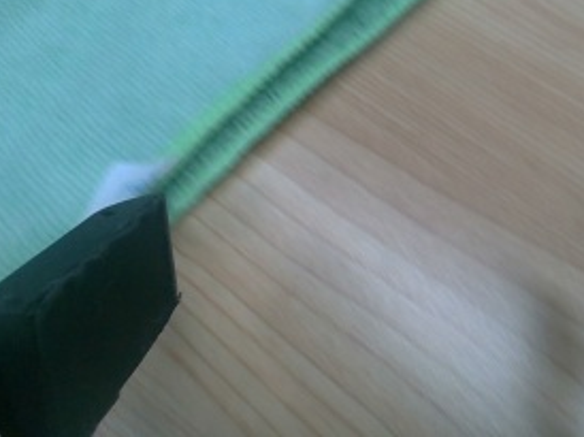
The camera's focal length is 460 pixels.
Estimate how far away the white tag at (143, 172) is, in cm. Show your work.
Real size ~ 2.1 cm
Edges: (95, 191), (171, 162)
Size in the image = sqrt((171 - 95)**2 + (191 - 162)**2) = 81 px
Depth = focal length * real size / size in the image = 460 * 2.1 / 81 = 11.9 cm
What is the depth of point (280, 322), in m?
0.115
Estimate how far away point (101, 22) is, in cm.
15.8
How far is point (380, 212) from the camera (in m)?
0.128
